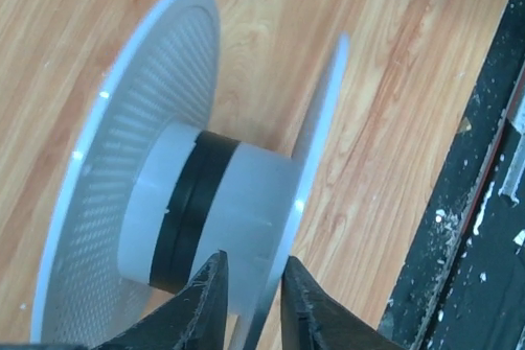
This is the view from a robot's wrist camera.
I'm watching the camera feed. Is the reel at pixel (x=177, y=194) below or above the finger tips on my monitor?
The reel at pixel (x=177, y=194) appears above the finger tips in the image.
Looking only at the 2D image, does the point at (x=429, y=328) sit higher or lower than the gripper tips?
In the 2D image, the point at (x=429, y=328) appears lower than the gripper tips.
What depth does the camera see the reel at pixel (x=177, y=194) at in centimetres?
The z-distance from the camera to the reel at pixel (x=177, y=194) is 17.5 cm.
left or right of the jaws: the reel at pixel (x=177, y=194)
The reel at pixel (x=177, y=194) is positioned to the gripper's left.
